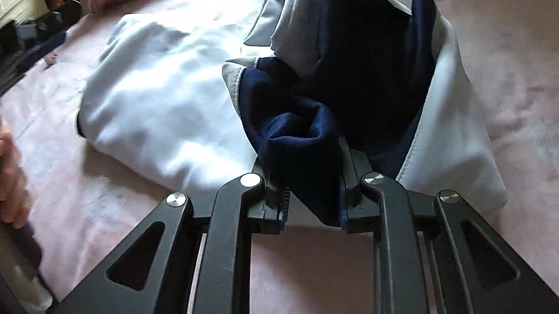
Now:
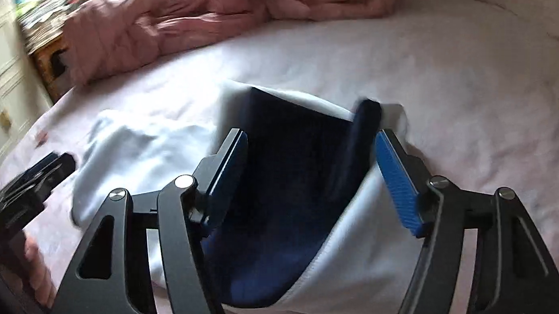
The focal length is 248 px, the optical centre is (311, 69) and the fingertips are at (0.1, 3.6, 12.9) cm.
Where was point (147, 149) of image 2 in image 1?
[178, 45]
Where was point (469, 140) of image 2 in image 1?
[506, 72]
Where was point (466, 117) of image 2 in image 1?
[501, 55]
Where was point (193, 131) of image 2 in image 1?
[231, 29]
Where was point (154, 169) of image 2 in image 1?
[186, 63]
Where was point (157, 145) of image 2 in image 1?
[190, 41]
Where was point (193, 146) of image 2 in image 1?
[232, 41]
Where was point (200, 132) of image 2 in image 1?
[240, 30]
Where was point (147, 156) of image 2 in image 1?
[178, 51]
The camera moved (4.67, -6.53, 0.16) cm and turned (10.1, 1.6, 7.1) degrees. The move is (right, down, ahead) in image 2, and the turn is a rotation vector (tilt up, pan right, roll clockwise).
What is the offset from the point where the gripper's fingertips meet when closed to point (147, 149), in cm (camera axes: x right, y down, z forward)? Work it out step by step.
In image 1: (178, 45)
Lens distortion: too large to triangulate
Estimated depth ≈ 25.6 cm
Right of the camera ≈ -21.2 cm
Down from the camera ≈ 10.4 cm
Offset = (right, down, depth) - fingertips = (-21.2, 10.4, 25.6) - (0.1, 3.6, 12.9) = (-21.3, 6.8, 12.7) cm
Between the fingers? no
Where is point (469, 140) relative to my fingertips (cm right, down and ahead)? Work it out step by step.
In image 1: (506, 72)
Lens distortion: too large to triangulate
Estimated depth ≈ 23.4 cm
Right of the camera ≈ 18.1 cm
Down from the camera ≈ 8.2 cm
Offset = (right, down, depth) - fingertips = (18.1, 8.2, 23.4) - (0.1, 3.6, 12.9) = (18.0, 4.6, 10.5) cm
Between the fingers? no
